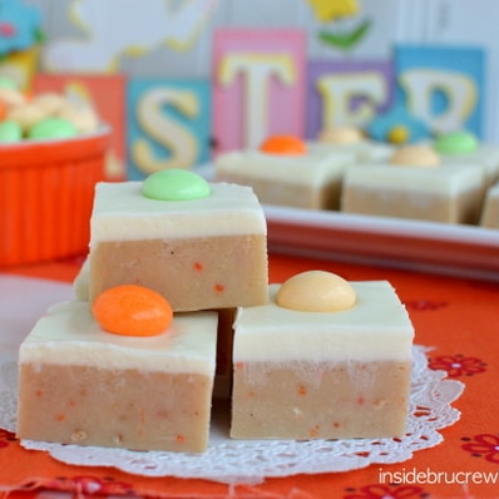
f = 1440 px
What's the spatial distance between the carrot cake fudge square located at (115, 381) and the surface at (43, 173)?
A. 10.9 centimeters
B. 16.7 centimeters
B. 16.7 centimeters

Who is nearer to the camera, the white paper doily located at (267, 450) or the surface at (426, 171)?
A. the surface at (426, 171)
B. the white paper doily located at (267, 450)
B. the white paper doily located at (267, 450)

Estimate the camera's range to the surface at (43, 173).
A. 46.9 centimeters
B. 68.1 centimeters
A. 46.9 centimeters

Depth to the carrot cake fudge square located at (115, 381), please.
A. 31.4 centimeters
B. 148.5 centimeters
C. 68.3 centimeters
A. 31.4 centimeters

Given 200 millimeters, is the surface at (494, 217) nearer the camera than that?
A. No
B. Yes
A. No

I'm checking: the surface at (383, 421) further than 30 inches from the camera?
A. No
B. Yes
A. No

